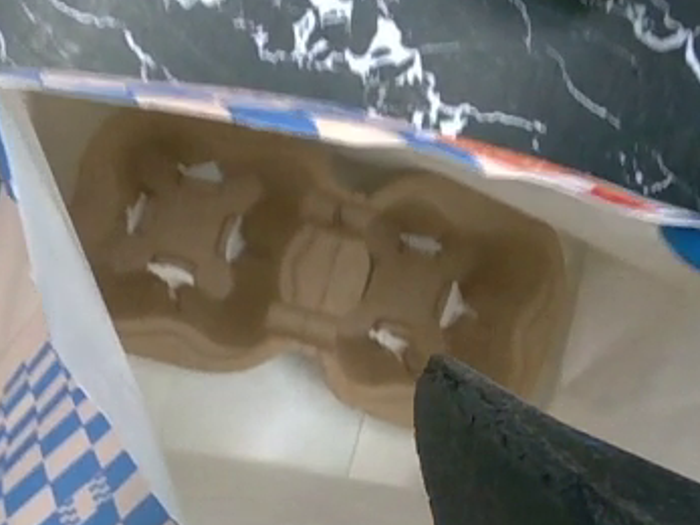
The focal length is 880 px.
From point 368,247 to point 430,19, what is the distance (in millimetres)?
108

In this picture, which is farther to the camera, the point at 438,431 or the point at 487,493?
the point at 438,431

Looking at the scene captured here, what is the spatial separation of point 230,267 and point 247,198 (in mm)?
31

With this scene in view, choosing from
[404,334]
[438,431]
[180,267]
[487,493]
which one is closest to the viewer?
[487,493]

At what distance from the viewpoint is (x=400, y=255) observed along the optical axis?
15.59 inches

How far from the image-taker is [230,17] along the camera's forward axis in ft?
1.229

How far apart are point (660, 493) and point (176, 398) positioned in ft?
1.034

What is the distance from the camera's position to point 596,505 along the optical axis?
0.085 m

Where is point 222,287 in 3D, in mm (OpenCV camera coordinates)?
(-56, 11, 376)

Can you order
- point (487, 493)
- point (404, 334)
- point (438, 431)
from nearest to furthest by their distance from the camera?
point (487, 493), point (438, 431), point (404, 334)

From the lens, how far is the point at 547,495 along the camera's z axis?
0.095 m

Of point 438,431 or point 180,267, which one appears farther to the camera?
point 180,267

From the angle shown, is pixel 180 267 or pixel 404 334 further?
pixel 404 334

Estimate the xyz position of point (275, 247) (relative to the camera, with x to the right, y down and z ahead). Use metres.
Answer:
(-0.033, -0.007, 0.381)

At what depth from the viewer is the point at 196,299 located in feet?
1.225

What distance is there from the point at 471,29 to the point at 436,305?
12.7cm

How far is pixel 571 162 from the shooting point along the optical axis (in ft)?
1.438

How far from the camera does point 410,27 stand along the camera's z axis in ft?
1.317

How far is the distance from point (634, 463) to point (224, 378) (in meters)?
0.305

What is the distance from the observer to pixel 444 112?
16.28 inches

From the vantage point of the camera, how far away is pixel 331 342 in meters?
0.397

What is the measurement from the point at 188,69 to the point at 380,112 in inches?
3.53

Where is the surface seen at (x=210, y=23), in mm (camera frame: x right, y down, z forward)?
(-60, -103, 372)
